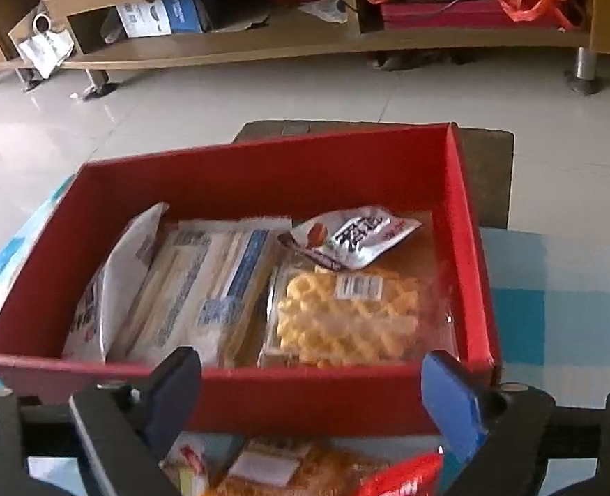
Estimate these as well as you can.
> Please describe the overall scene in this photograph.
An open box holding several packaged snacks rests on a checked cloth, with more packets lying in front of it. Two gripper fingers are visible at the lower part of the view. Behind the box, a low wooden cabinet holding various items stands on a pale tiled floor.
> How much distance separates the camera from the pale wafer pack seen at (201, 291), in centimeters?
About 32.7 cm.
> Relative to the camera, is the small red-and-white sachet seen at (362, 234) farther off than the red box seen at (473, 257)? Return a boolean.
True
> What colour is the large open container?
Red
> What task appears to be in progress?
Handling packaged snacks around a box
